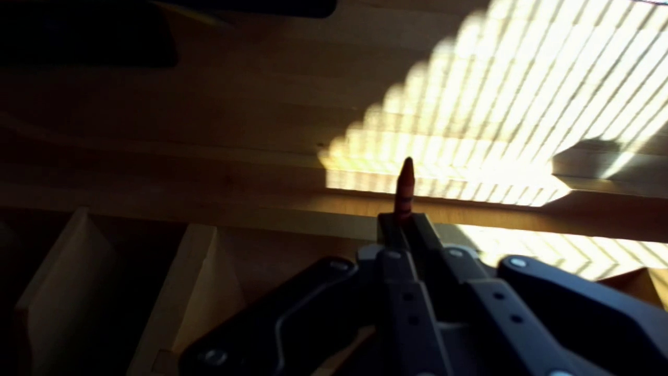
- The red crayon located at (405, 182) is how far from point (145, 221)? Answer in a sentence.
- The red crayon located at (405, 182) lies at a distance from point (145, 221) of about 16.2 centimetres.
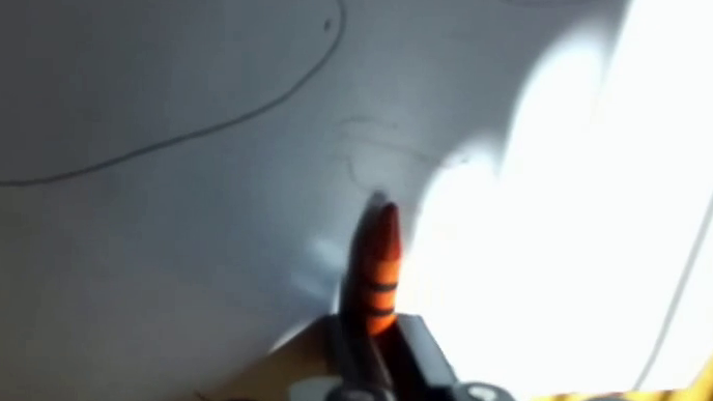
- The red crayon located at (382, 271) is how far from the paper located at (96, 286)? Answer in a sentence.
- The red crayon located at (382, 271) lies at a distance from the paper located at (96, 286) of about 5.8 centimetres.
